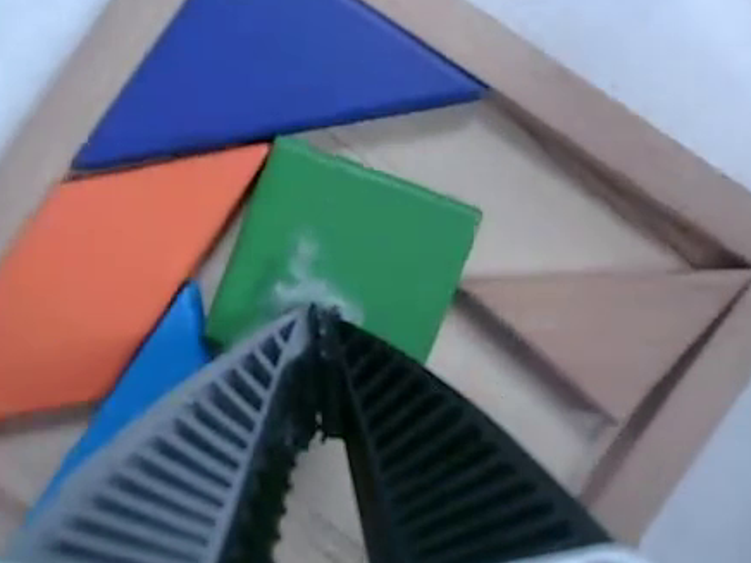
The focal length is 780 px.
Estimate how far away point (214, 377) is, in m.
0.10
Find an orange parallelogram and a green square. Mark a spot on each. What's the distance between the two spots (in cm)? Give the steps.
Orange parallelogram: pixel (88, 286), depth ≈ 12.1 cm
Green square: pixel (364, 241), depth ≈ 12.0 cm
Difference across the image ≈ 4.3 cm
Depth difference = 12.1 - 12.0 = 0.1 cm
Straight-line distance = √(difference across the image² + depth difference²) = √(4.3² + 0.1²) = 4.3 cm
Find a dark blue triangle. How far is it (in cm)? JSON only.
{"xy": [269, 54], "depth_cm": 12.1}
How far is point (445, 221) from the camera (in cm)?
12.0
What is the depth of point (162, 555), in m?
0.08
